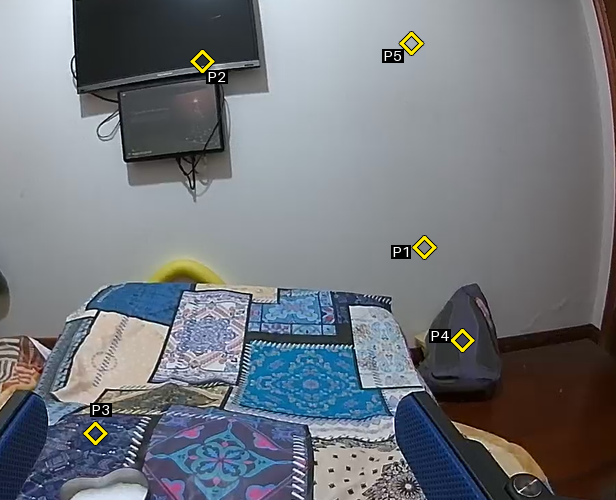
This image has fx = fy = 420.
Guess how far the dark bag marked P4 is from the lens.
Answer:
Close to 1.54 m.
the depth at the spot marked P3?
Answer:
About 0.45 m.
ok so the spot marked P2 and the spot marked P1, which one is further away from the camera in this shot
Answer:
I'd go with the spot marked P1.
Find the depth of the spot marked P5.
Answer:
Roughly 1.56 m from the viewpoint.
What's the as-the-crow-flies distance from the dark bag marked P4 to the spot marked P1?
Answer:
Roughly 0.42 m in a straight line.
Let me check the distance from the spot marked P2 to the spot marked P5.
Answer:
Somewhere around 0.84 m.
